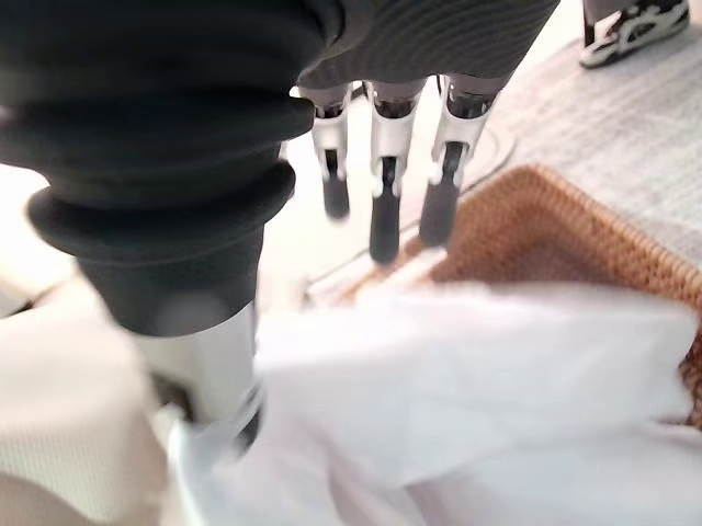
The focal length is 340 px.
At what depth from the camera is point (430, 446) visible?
0.750ft

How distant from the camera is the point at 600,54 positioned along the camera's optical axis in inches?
32.54

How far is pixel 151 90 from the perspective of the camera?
4.2 centimetres

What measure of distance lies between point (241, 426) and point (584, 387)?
0.779ft

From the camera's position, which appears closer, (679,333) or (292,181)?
(292,181)

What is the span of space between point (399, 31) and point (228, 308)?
0.067 metres

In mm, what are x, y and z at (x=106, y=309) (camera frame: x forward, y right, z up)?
(62, -41, -5)

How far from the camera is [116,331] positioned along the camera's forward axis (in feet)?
1.055

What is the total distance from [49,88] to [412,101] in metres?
0.117

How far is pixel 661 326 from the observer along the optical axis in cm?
22.7

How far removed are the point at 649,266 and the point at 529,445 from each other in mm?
146

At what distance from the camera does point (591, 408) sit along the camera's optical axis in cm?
23.3

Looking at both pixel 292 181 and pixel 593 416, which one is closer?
pixel 292 181

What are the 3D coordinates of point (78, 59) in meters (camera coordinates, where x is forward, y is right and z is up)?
(0.038, -0.028, 0.024)

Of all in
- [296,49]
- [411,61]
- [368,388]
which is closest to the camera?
[296,49]

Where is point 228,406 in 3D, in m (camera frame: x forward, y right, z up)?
(0.084, -0.026, -0.030)

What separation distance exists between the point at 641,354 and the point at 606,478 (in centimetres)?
8.2

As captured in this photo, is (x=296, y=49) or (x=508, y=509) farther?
(x=508, y=509)

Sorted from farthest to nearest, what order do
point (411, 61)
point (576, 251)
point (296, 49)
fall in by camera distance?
1. point (576, 251)
2. point (411, 61)
3. point (296, 49)

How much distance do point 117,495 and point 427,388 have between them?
0.218 metres

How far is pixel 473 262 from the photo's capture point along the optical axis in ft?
1.215

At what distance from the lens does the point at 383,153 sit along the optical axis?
0.493 feet

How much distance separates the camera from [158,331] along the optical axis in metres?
0.063
